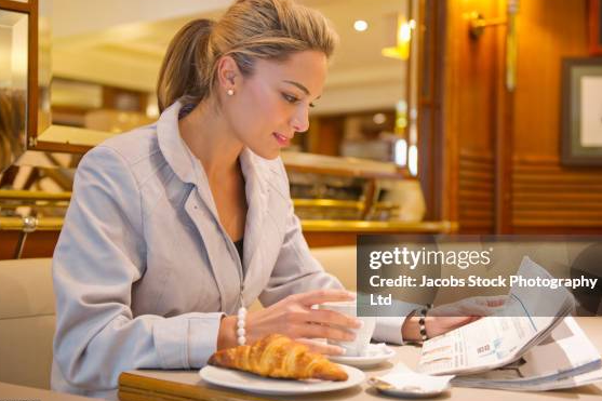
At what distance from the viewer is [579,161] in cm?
441

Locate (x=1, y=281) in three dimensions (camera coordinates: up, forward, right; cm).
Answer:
(-16, 146, -57)

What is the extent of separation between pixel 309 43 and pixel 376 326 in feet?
1.83

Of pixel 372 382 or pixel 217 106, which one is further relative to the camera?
pixel 217 106

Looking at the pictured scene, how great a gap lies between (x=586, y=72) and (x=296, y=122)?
343cm

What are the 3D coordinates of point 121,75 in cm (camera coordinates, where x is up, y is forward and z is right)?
(140, 853, -201)

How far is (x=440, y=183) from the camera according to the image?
389cm

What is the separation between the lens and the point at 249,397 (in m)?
0.88

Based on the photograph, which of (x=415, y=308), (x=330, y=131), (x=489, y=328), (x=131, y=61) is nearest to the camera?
(x=489, y=328)

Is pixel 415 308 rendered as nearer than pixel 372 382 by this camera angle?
No

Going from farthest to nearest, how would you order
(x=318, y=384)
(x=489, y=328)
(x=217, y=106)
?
(x=217, y=106)
(x=489, y=328)
(x=318, y=384)

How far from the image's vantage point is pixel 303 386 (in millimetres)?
885

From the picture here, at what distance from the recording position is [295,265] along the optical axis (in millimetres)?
1713

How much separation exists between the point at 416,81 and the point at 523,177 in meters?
1.05

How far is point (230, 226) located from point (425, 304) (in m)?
0.45

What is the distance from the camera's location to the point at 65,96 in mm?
7886

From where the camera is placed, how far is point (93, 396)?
3.90 feet

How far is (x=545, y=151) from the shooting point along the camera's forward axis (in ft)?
14.6

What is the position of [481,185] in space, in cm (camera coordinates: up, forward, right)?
(8, 420, 99)

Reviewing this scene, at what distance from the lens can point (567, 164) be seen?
14.5 ft

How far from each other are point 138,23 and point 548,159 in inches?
112

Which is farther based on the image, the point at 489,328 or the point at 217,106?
the point at 217,106

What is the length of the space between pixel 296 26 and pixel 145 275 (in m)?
0.55
